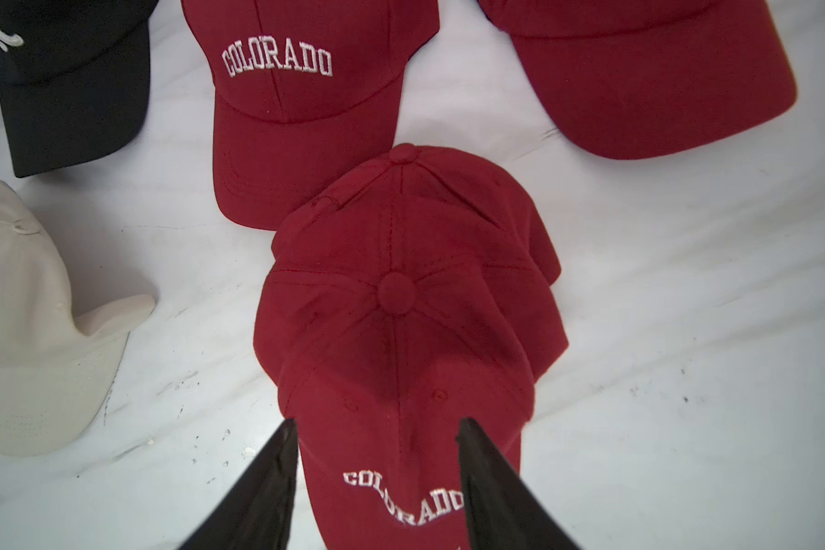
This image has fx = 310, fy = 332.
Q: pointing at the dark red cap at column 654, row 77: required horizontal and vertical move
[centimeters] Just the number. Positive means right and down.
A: (17.9, -10.0)
